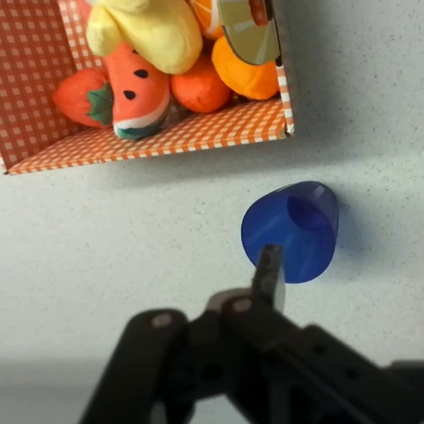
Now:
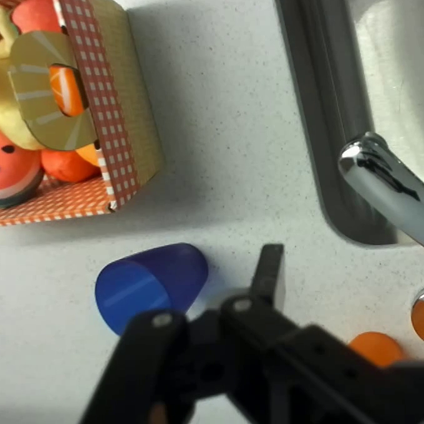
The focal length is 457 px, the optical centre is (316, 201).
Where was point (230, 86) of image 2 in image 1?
[386, 8]
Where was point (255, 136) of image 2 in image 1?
[410, 62]
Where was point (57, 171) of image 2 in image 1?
[195, 99]
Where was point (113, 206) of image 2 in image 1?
[290, 131]
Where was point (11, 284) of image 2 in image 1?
[102, 230]
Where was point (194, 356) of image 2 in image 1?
on the gripper
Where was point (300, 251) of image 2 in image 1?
out of view
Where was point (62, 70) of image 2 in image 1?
out of view
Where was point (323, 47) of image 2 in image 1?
out of view
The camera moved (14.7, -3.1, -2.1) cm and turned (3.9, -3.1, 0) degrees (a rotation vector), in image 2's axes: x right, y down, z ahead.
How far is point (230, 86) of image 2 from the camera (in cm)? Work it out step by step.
In image 1: (386, 8)
Lens distortion: small
Without the rotation = (386, 8) rotated by (-3.9, 3.1, 0) degrees = (409, 42)
Shift in x = 409 - 230 = 179 px
Pixels from centre = 409 - 316 = 93 px
Depth = (focal length * move right - pixels from centre * move ahead) / shift = (457 * 14.7 - 93 * (-2.1)) / 179 = (6717.9 - (-195.3)) / 179 = 6913.2 / 179 = 38.6 cm
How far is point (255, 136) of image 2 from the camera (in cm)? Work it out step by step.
In image 1: (410, 62)
Lens distortion: small
Without the rotation = (410, 62) rotated by (-3.9, 3.1, 0) degrees = (434, 94)
Shift in x = 434 - 255 = 179 px
Pixels from centre = 434 - 316 = 118 px
Depth = (focal length * move right - pixels from centre * move ahead) / shift = (457 * 14.7 - 118 * (-2.1)) / 179 = (6717.9 - (-247.8)) / 179 = 6965.7 / 179 = 38.9 cm
